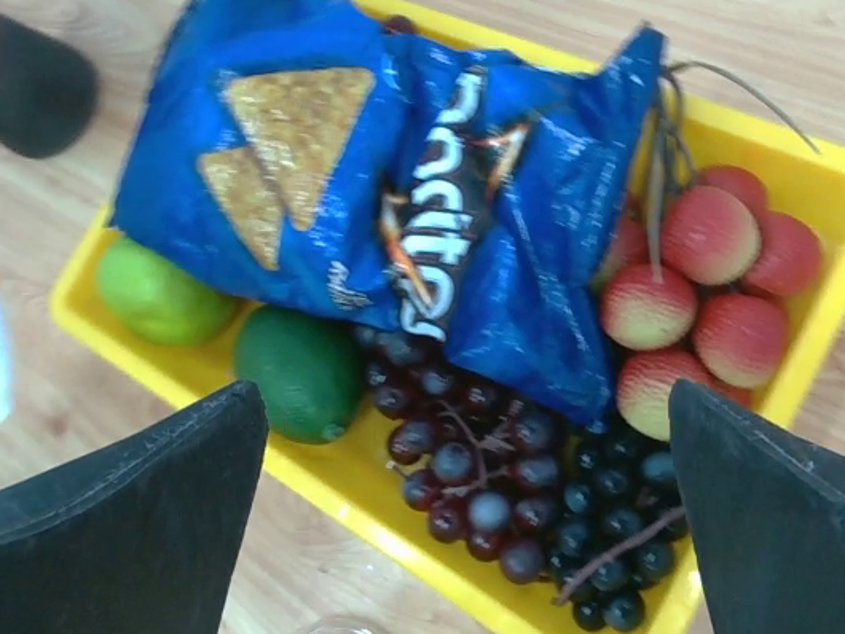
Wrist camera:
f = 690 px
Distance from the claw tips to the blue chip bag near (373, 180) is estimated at 167 millimeters.
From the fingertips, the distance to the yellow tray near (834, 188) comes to 226 millimeters.
